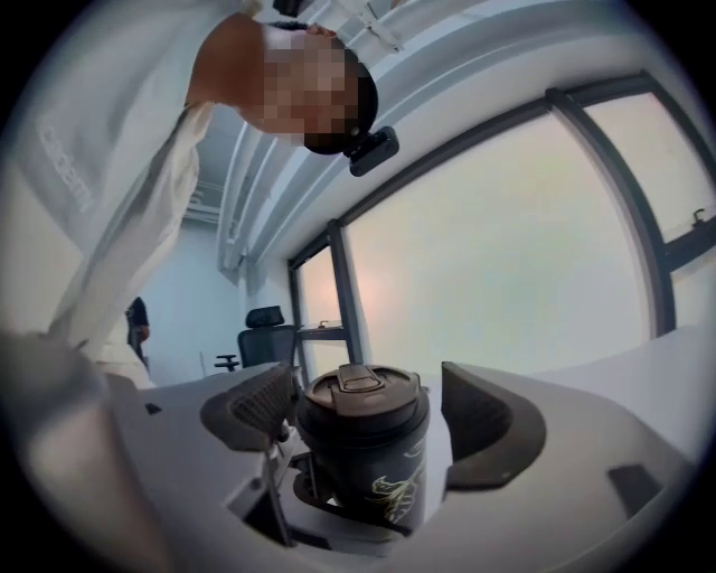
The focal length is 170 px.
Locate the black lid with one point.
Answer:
[364,397]

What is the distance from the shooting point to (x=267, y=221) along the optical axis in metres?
1.501

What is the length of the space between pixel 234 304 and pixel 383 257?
2226 millimetres

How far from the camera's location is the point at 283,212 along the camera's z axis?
1.441 meters

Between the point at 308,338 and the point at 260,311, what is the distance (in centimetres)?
54.2

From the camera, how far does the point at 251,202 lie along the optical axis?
1.233m

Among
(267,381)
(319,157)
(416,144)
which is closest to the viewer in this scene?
(267,381)

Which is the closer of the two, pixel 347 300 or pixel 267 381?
pixel 267 381

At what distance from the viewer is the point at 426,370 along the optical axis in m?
0.816

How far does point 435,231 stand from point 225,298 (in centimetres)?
262.5

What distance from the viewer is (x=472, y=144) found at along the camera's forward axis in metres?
0.677

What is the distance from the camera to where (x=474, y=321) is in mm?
677

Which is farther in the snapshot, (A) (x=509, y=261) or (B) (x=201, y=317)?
(B) (x=201, y=317)

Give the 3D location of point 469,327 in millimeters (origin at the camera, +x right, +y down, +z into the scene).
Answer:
(515, 207, 692)

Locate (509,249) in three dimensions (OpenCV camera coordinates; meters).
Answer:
(0.657, -0.147, 0.584)

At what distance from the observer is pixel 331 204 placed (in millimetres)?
1231

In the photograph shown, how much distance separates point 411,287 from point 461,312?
30.5cm

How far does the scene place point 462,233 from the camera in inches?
29.22
